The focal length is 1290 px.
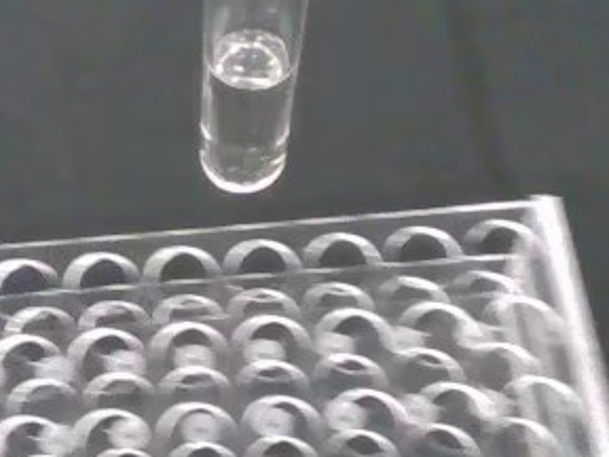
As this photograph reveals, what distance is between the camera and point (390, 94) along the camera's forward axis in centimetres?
49.6

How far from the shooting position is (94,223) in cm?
46.7

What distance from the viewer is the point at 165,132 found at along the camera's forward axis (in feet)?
1.59

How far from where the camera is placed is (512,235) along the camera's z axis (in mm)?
446

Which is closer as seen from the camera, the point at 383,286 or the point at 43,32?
the point at 383,286

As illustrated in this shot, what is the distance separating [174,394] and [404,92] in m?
0.15

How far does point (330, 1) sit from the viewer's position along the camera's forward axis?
51.6 centimetres

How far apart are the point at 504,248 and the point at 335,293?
5.9 cm

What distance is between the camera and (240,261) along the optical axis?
1.494 ft

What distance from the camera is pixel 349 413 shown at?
43.4 cm

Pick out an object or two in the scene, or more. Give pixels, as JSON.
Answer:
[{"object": "test tube", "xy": [256, 13]}]

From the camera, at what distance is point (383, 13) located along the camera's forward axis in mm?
513

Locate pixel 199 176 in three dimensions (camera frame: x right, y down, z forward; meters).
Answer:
(-0.039, -0.019, 0.476)

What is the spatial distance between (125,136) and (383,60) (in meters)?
0.10

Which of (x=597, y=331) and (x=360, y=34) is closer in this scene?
(x=597, y=331)

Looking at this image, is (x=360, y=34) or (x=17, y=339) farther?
(x=360, y=34)

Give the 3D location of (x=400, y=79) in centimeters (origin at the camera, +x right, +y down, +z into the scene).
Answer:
(3.7, -5.7, 49.9)

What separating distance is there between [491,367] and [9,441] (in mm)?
163
